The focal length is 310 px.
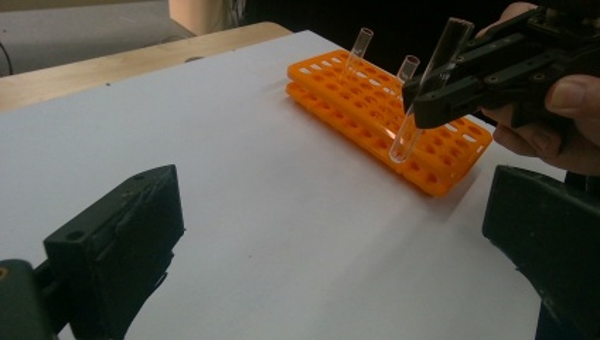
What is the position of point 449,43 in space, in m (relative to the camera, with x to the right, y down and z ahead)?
(0.090, -0.075, 0.181)

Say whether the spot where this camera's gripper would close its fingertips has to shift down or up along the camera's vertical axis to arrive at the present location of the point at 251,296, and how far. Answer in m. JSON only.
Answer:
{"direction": "down", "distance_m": 0.087}

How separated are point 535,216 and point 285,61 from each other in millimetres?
472

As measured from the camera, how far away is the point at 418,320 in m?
0.237

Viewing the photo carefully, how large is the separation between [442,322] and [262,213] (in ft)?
0.563

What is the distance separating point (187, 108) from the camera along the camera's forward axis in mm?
366

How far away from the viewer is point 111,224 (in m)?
0.062

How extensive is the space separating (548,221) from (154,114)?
0.362 metres

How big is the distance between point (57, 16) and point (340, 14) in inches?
67.24

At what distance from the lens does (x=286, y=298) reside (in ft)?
0.751

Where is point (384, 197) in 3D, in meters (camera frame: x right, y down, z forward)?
(0.091, 0.030, 0.325)

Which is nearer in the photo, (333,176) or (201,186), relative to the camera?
(201,186)

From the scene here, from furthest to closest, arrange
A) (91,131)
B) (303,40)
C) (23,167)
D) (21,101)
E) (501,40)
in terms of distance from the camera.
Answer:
1. (303,40)
2. (21,101)
3. (91,131)
4. (23,167)
5. (501,40)

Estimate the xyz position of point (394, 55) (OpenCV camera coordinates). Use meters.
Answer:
(0.353, -0.419, 1.130)

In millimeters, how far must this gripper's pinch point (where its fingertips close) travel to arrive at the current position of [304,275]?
154

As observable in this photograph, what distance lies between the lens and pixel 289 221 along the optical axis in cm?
27.9

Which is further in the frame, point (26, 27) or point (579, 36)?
point (26, 27)

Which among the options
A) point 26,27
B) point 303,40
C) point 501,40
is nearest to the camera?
point 501,40

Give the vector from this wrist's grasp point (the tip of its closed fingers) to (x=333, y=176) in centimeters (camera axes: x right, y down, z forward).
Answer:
(2.7, 0.1, 22.0)

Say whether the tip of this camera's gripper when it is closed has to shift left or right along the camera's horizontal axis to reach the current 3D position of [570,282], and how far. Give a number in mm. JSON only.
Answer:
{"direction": "right", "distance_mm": 48}

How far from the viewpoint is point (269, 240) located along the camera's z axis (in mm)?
261

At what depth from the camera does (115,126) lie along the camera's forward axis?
1.049 feet

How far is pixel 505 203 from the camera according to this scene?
0.084 metres

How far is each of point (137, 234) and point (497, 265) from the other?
32.6 centimetres

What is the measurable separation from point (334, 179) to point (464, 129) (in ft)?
0.563

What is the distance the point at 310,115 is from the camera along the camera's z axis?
1.331 feet

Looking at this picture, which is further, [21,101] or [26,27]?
[26,27]
